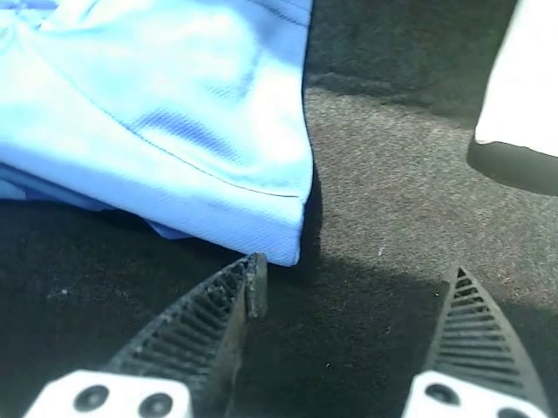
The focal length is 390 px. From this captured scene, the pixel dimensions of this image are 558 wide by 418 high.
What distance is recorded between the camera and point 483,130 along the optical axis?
19.0 cm

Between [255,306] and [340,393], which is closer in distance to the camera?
[255,306]

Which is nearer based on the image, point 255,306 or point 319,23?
point 255,306

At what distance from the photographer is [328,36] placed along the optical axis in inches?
7.86

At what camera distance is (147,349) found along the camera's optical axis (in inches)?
3.58

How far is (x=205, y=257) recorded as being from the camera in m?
0.23

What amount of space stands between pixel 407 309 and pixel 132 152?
0.17 meters

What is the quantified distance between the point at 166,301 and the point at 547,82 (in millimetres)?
229

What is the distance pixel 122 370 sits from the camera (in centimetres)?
8.6

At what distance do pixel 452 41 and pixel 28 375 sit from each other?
1.030 feet

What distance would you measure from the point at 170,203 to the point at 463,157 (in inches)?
6.03

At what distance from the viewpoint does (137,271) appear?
9.19 inches

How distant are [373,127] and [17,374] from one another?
0.869ft

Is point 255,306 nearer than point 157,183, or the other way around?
point 255,306

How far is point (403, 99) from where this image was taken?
0.20m

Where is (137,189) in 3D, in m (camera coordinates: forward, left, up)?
(0.199, 0.069, 0.007)

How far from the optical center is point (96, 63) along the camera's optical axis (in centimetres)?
20.0

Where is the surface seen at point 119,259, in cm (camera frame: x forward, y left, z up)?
(23.3, 9.1, -3.3)

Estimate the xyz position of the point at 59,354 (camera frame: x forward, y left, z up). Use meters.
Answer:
(0.246, 0.133, -0.094)

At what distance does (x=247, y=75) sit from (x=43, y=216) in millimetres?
144

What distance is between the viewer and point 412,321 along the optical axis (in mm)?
229
